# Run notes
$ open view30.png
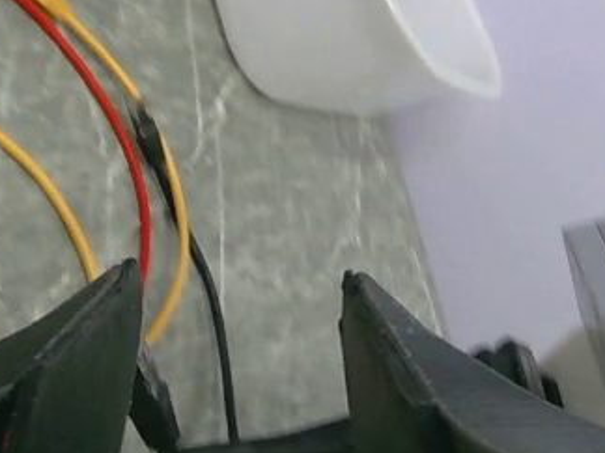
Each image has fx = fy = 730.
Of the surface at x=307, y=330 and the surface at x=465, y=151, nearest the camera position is the surface at x=307, y=330.
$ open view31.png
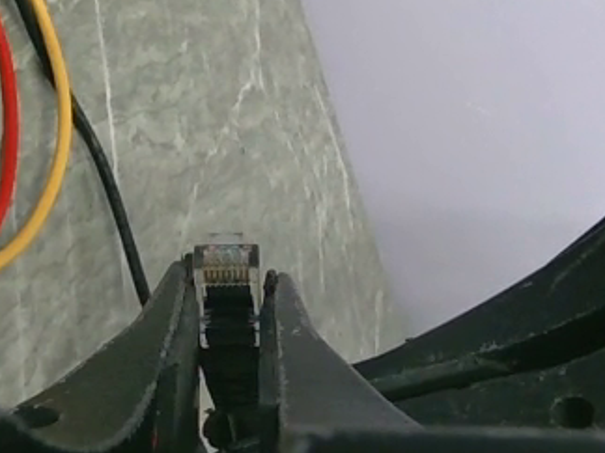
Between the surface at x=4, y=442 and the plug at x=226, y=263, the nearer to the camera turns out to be the surface at x=4, y=442.
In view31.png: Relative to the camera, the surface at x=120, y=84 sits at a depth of 40.6 cm.
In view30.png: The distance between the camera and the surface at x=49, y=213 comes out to 37.7 cm.
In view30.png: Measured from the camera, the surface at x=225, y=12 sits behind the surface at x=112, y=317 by 46.2 cm.
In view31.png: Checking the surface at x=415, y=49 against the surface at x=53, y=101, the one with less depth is the surface at x=53, y=101.
